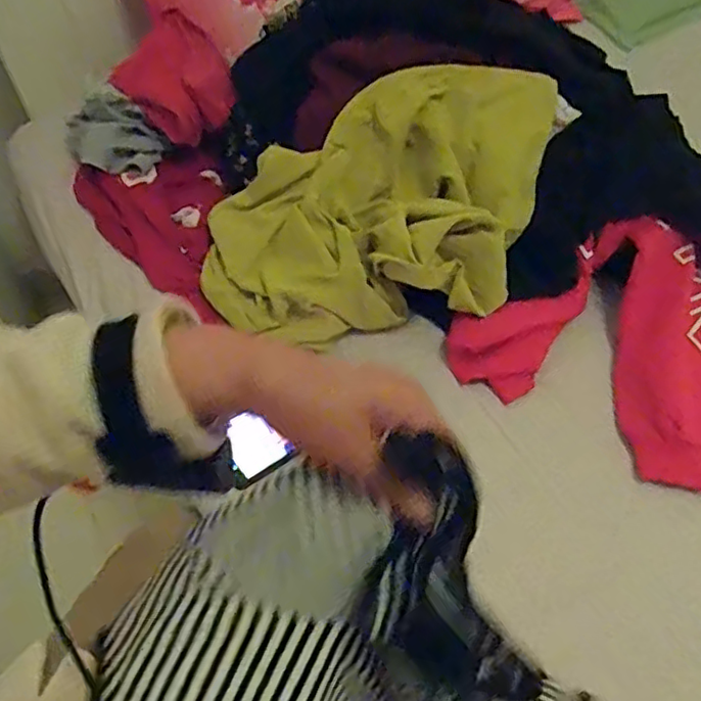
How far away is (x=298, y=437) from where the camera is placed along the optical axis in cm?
32.1

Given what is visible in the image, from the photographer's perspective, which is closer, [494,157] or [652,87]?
[494,157]

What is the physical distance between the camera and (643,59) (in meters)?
1.105

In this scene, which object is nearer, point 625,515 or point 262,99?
point 625,515

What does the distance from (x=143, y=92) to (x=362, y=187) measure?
35.3 centimetres

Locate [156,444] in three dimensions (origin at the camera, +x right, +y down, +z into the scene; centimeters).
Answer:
(-9.5, 4.6, 31.7)

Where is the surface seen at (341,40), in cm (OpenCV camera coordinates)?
(-1.0, -37.3, 77.7)

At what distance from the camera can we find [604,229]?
0.738 metres

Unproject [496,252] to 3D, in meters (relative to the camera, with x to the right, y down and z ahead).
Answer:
(0.159, -0.107, 0.707)

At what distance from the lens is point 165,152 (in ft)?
2.853

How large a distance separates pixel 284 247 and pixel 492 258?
0.767 ft

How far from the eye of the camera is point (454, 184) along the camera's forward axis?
74.4 cm

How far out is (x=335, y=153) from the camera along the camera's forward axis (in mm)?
767

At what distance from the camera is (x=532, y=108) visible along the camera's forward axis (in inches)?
30.03

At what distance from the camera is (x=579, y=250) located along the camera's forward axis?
2.411ft

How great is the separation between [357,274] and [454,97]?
24.1 cm

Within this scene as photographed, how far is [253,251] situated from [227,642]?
1.682 ft

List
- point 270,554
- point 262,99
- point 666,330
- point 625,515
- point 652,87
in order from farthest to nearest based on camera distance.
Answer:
point 652,87, point 262,99, point 666,330, point 625,515, point 270,554

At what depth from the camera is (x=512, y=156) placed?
0.757 metres

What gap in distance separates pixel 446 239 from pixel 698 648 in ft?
1.501

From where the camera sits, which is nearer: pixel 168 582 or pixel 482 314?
pixel 168 582

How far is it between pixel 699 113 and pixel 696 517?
0.674 meters

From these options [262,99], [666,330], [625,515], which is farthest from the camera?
[262,99]
